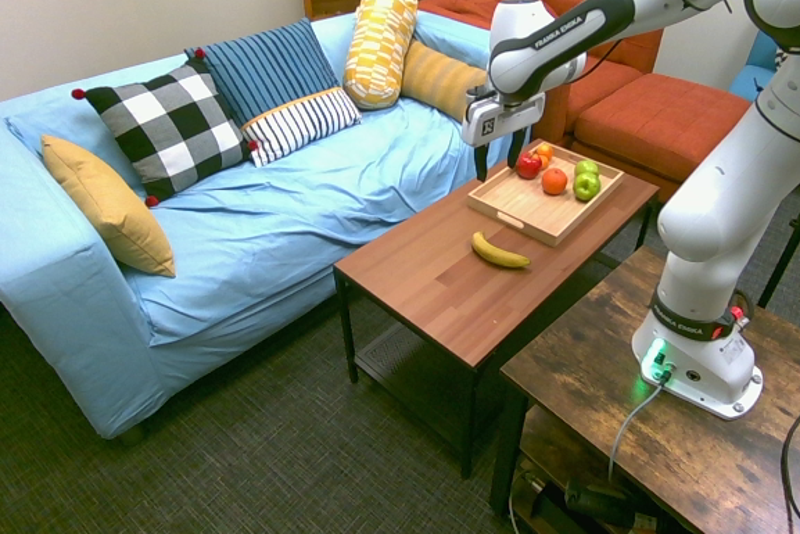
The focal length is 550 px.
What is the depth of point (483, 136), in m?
1.025
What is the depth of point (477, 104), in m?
0.995
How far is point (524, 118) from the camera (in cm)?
109.0
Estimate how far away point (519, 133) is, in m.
1.114
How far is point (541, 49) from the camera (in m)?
0.813
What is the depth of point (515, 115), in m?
1.064
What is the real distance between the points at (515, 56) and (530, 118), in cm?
27.5
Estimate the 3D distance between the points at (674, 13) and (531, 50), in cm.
20.0
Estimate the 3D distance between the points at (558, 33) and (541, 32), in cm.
2.9
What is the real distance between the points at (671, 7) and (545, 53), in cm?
17.8
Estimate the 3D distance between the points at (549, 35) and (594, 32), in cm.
6.7
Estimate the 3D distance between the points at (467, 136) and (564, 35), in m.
0.289
